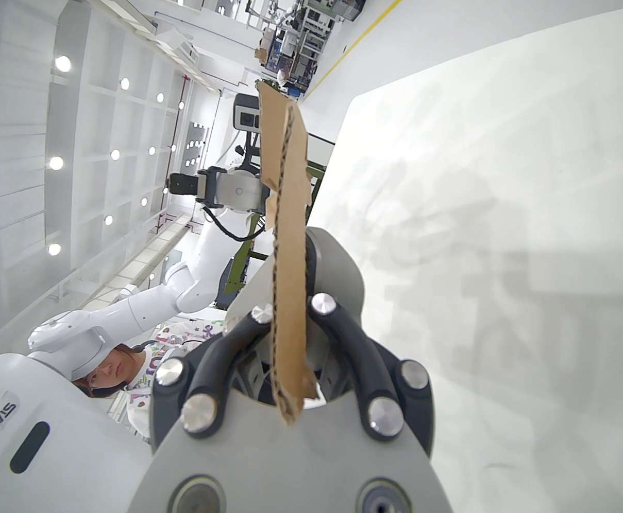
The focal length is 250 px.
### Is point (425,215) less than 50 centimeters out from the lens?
yes

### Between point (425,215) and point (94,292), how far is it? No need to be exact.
633 centimeters

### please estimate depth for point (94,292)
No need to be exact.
466 centimeters

